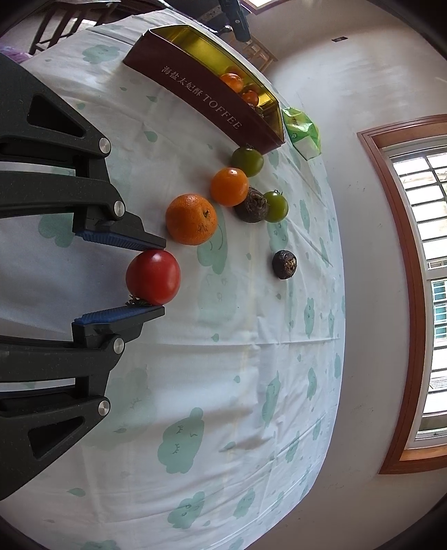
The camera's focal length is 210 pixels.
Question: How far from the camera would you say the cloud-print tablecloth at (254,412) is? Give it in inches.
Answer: Around 7.5 inches.

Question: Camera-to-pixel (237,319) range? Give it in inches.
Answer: Around 7.6 inches.

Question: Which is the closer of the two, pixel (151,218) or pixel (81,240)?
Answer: Pixel (81,240).

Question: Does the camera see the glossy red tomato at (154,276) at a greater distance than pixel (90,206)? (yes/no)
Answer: Yes.

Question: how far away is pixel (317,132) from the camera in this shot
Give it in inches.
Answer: Around 15.6 inches.

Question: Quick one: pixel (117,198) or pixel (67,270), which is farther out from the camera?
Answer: Pixel (67,270).

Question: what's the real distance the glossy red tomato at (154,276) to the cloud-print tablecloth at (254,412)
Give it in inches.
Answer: Around 7.3 inches.

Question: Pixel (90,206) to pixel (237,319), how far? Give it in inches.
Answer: Around 6.2 inches.

